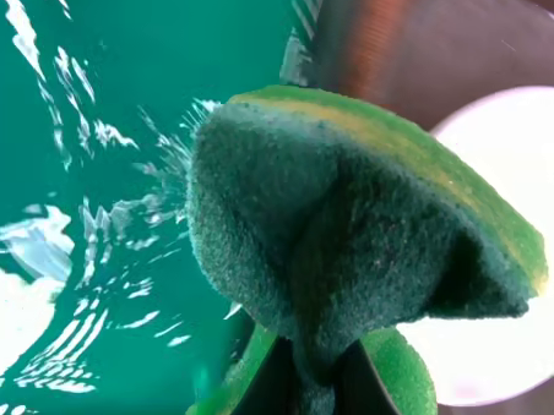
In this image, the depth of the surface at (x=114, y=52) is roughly 16.1 cm.
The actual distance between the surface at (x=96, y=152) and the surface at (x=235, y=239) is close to 11.9 cm.
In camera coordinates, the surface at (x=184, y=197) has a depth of 18.3 cm.
